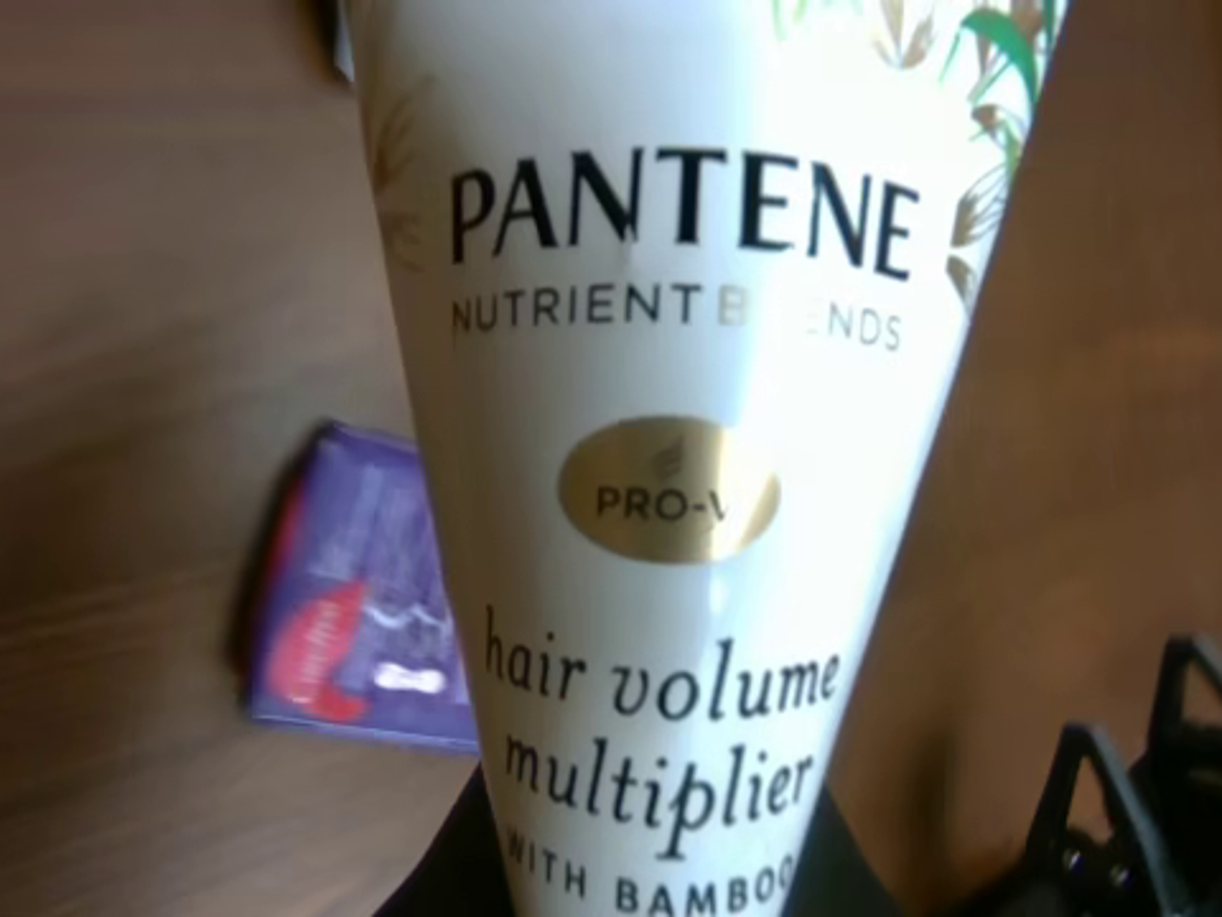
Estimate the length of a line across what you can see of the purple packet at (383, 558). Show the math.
Actual size ~ 12.6 cm
Edge pixels: (360, 736), (399, 441)
Size in pixels = sqrt((399 - 360)**2 + (736 - 441)**2) = 298 px
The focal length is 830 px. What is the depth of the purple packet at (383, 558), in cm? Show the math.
Depth = focal length * actual size / size in pixels = 830 * 12.6 / 298 = 35.1 cm
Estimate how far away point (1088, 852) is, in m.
0.374
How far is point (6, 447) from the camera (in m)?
0.338
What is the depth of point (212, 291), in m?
0.376
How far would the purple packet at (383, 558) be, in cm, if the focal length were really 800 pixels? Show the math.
Depth = focal length * actual size / size in pixels = 800 * 12.6 / 298 = 33.8 cm
